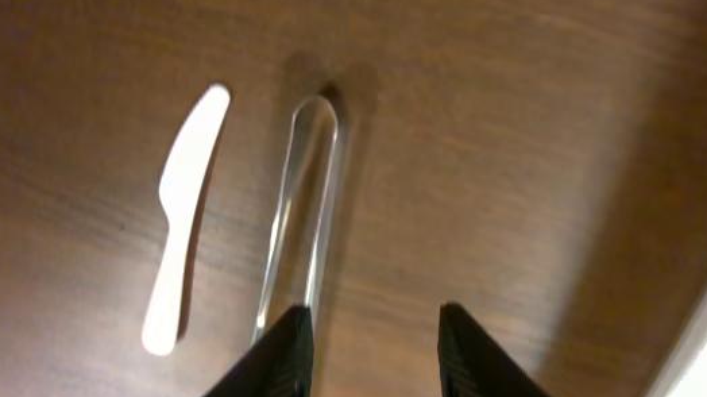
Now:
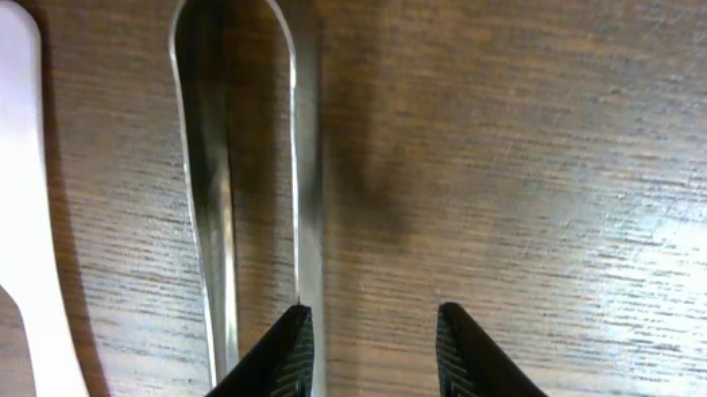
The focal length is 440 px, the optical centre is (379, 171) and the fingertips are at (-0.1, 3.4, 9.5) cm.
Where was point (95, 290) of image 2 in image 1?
[207, 225]
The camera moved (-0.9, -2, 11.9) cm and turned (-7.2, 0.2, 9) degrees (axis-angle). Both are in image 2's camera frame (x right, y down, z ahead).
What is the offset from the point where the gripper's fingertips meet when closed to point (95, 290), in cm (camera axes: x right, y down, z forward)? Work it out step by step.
In image 1: (207, 225)
Lens distortion: small
With the camera's turn undone = (207, 225) rotated by (7.2, -0.2, -9) degrees = (213, 196)
Parallax in x = 213 - 95 = 118 px
Pixels from centre = 213 - 379 = -166 px
Depth = (focal length · move right - pixels from centre · move ahead) / parallax = (440 · (-0.9) - (-166) · 11.9) / 118 = (-396 - (-1975.4)) / 118 = 1579.4 / 118 = 13.4 cm
Right of the camera ≈ -8.8 cm
Down from the camera ≈ 3.7 cm
From the fingertips = (right, down, depth) - fingertips = (-8.8, 3.7, 13.4) - (-0.1, 3.4, 9.5) = (-8.7, 0.3, 3.9) cm
Between the fingers? no
